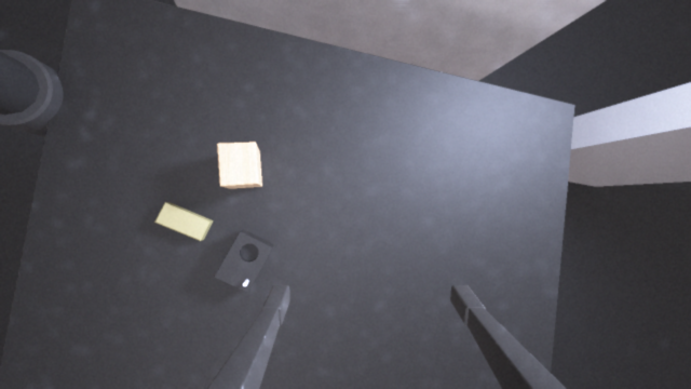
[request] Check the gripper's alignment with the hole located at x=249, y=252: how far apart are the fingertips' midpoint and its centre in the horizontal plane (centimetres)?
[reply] 8.7 cm
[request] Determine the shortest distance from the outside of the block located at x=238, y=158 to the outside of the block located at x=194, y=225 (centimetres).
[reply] 4.9 cm
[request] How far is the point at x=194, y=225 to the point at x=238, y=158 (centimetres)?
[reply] 11.1 cm
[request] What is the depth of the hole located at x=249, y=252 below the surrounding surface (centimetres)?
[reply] 1.0 cm
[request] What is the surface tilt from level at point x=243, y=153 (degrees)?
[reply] 0°
